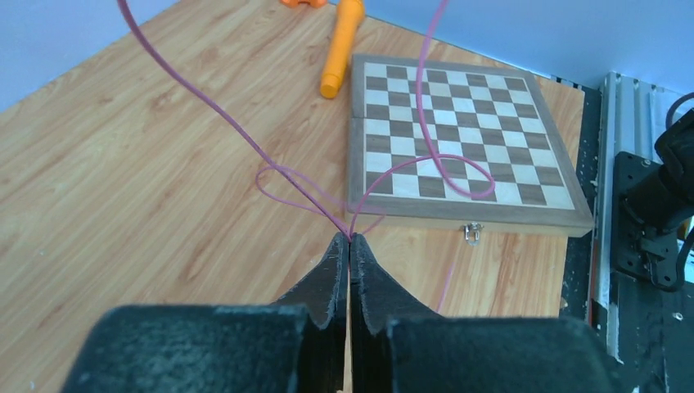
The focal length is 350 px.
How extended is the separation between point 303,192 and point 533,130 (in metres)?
0.33

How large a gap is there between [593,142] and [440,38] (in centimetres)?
34.8

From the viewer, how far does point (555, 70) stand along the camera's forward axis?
0.66 meters

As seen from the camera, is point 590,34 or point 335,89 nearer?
point 335,89

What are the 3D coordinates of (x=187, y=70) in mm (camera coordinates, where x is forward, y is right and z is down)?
(523, -248, -193)

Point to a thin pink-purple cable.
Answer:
(205, 98)

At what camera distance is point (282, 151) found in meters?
0.45

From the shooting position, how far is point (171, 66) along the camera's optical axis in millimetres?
525

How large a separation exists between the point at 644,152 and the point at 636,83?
0.18 m

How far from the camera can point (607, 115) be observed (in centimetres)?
56.0

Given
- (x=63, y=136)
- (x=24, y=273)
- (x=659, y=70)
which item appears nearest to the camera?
(x=24, y=273)

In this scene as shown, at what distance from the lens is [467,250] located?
40.0 cm

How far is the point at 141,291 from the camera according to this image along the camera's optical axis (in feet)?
1.12

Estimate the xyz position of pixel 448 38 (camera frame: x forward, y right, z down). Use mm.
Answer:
(704, 191, -322)

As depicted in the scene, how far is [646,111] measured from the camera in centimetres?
57.1

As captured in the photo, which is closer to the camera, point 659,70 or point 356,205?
point 356,205

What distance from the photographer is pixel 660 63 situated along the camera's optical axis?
0.59 metres

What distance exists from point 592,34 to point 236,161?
62.1cm
